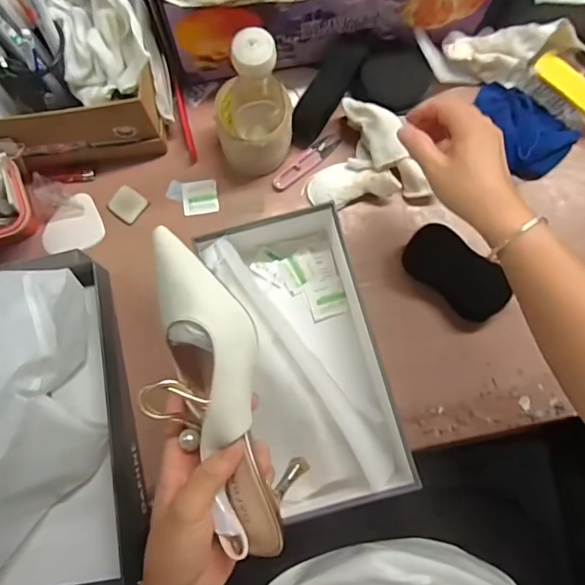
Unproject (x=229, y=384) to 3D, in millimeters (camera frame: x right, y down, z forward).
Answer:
(-44, 64, 321)

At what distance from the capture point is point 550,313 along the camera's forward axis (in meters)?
0.39

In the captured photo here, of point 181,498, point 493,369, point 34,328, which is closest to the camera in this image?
point 181,498

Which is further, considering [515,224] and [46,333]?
[515,224]

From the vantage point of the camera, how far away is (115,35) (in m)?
0.51

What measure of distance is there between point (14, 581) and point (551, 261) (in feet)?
1.78

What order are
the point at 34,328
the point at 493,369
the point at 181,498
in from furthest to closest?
1. the point at 493,369
2. the point at 34,328
3. the point at 181,498

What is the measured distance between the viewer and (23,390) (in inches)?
13.36

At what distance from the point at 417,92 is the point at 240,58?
0.26 metres

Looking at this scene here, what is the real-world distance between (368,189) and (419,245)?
90mm

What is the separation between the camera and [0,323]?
335 millimetres

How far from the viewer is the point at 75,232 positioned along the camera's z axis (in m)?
0.57

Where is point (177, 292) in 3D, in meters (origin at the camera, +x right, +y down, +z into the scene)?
(-0.082, 0.000, 0.328)

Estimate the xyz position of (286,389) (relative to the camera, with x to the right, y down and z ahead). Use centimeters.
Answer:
(-0.8, 9.8, 47.7)

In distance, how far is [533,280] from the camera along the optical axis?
390 mm

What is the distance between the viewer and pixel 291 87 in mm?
618

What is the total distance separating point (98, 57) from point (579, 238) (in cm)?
60.2

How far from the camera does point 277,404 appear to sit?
0.48 meters

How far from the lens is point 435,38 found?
1.970ft

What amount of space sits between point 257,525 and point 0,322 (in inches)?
9.28

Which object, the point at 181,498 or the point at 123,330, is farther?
the point at 123,330

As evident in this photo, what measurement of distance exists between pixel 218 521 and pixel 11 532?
0.685 feet

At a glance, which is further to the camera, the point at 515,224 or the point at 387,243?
the point at 387,243
